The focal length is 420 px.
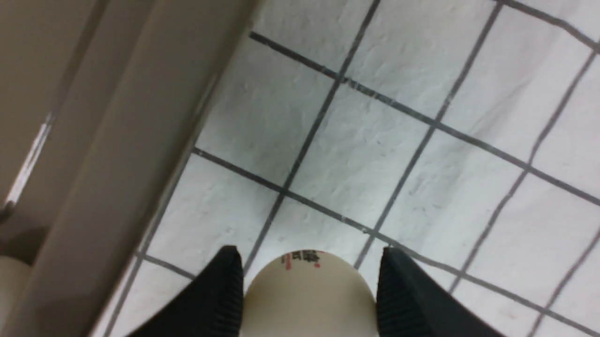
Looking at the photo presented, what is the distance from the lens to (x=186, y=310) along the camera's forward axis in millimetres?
83

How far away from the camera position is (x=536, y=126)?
0.15m

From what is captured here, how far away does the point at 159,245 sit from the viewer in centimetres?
16.2

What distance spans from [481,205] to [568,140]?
3.8 centimetres

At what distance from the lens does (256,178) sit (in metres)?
0.15

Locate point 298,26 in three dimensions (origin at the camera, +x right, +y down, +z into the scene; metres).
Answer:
(-0.001, -0.051, 0.145)

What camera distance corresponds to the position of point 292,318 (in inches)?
3.75

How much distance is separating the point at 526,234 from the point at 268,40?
0.12m

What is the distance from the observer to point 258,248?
162 millimetres

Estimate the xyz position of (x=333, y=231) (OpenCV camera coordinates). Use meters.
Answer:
(0.012, 0.022, 0.159)

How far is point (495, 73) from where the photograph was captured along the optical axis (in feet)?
0.48

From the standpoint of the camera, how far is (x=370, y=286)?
0.16 metres

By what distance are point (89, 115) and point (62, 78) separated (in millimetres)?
15

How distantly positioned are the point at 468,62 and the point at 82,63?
13.2 cm

